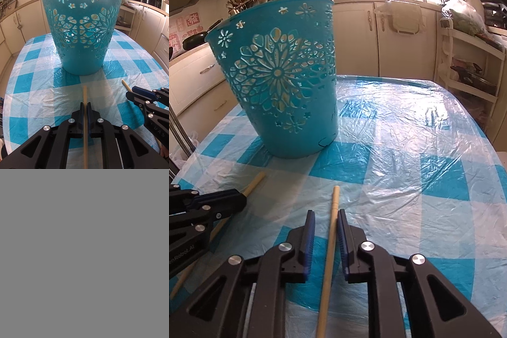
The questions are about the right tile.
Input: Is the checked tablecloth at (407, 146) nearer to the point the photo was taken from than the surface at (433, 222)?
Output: No
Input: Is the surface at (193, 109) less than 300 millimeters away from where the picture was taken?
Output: No
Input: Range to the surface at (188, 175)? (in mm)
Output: The depth is 184 millimeters.
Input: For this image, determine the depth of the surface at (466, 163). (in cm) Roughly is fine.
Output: That's 15 centimeters.
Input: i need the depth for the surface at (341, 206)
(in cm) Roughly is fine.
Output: Roughly 14 centimeters from the viewpoint.
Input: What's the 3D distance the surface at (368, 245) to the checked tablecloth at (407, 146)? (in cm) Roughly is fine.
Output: Roughly 14 centimeters.
